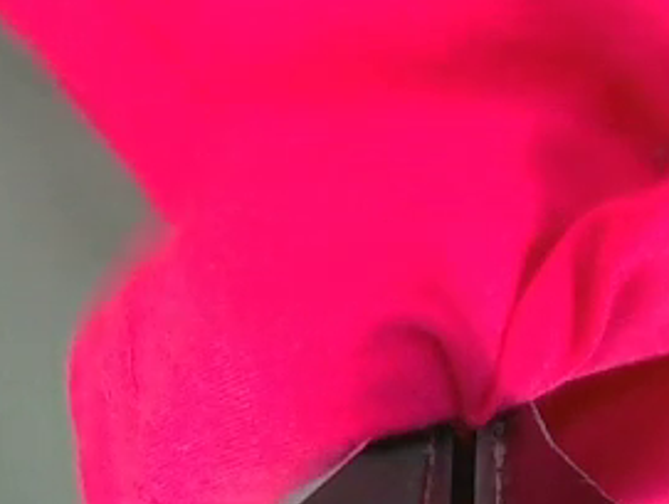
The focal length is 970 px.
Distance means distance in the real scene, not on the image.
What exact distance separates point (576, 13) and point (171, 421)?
3.34 inches

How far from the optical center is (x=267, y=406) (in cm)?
12.8

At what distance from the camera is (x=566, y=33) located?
0.481 feet

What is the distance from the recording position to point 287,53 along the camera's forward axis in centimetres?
16.0

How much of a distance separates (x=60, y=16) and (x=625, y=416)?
0.377 feet

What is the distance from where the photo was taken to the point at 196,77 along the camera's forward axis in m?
0.17

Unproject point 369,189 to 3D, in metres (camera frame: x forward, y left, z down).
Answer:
(0.140, -0.005, -0.009)

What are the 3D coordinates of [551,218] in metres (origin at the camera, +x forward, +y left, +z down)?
(0.131, -0.030, -0.005)

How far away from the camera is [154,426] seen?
0.463ft

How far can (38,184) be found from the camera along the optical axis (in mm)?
204

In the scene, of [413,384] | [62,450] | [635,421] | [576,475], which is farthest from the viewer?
[62,450]

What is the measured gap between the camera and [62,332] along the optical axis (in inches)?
8.48

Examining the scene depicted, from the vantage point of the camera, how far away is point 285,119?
16.0 centimetres

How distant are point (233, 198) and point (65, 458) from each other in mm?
105

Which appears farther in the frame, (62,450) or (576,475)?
(62,450)

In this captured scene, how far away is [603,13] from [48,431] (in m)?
0.15

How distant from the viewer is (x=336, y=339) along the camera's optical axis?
0.406ft

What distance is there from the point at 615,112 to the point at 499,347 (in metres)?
0.05

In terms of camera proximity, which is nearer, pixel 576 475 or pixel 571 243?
pixel 576 475

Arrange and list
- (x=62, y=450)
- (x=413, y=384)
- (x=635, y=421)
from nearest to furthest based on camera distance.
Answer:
(x=413, y=384) → (x=635, y=421) → (x=62, y=450)

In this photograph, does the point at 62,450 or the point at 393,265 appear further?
the point at 62,450

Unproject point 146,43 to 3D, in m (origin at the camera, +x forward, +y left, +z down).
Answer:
(0.168, 0.031, -0.035)

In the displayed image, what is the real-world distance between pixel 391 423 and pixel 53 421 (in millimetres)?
130
